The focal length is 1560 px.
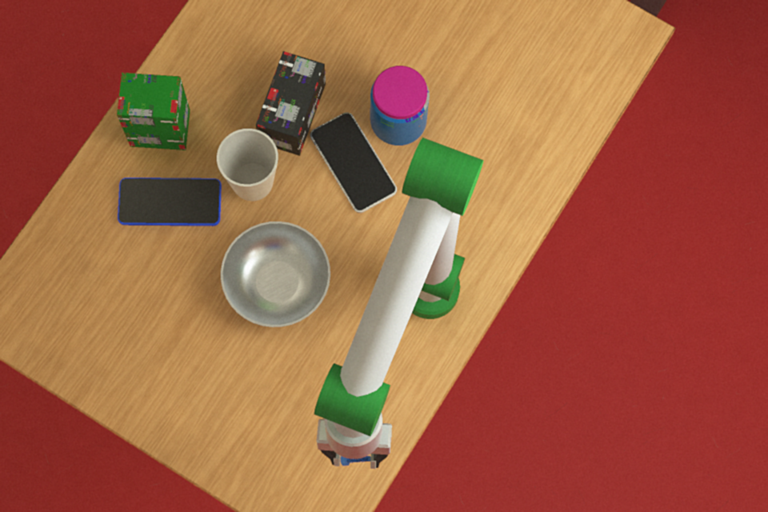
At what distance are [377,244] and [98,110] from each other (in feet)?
4.021

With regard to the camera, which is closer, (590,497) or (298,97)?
(298,97)

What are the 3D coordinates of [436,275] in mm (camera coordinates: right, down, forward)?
(71, 26, 2098)

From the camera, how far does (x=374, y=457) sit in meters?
2.028

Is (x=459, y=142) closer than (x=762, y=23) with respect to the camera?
Yes

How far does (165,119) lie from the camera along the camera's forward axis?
222.8cm

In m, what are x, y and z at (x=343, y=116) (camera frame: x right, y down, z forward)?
(-0.061, -0.212, 2.360)

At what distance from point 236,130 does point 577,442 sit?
1154mm

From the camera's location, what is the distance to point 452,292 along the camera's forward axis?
2194 mm

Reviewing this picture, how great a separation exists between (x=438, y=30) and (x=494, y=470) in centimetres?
107.7

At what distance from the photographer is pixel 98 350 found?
226.4 cm

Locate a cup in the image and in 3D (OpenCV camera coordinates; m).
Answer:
(248, 163), at (-0.204, -0.139, 2.341)

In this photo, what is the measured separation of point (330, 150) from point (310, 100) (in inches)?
3.67

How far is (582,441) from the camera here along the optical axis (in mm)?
3156

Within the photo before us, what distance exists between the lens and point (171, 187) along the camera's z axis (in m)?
2.326

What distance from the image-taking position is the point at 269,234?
7.509ft

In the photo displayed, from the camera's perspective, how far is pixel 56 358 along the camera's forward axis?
226.0 centimetres
